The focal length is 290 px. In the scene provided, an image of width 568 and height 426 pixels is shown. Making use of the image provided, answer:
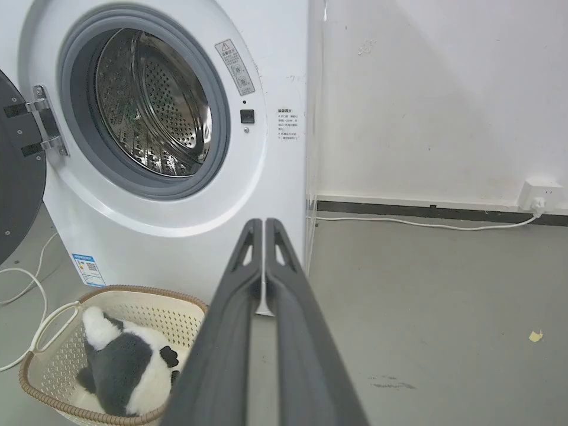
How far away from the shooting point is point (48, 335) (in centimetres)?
66.6

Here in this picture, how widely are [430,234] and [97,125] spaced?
99.8 centimetres

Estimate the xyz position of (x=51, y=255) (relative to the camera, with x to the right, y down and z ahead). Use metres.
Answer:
(-0.804, 0.149, 0.923)

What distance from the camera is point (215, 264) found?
0.619 metres

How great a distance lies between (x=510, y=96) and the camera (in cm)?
84.3

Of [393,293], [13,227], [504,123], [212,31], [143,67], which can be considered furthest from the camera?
[504,123]

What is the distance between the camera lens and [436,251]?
919 millimetres

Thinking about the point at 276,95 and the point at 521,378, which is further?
the point at 521,378

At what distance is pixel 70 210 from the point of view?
2.032ft

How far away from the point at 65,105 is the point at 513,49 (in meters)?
1.077

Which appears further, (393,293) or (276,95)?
(393,293)

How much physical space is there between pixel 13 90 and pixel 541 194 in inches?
53.37

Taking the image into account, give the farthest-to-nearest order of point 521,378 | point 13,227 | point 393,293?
point 393,293 > point 521,378 > point 13,227

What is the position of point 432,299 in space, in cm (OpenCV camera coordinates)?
(36.8, 21.5, 75.8)

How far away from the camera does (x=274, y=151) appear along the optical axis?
1.524ft

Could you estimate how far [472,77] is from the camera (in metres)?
0.834

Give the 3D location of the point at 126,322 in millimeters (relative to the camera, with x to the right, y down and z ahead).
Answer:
(-324, 227, 572)

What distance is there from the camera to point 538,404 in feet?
1.772

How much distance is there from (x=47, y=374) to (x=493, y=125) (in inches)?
48.89

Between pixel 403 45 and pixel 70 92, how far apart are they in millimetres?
827

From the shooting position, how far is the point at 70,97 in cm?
49.8

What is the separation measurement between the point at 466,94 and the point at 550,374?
27.74 inches

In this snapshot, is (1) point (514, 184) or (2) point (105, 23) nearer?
(2) point (105, 23)
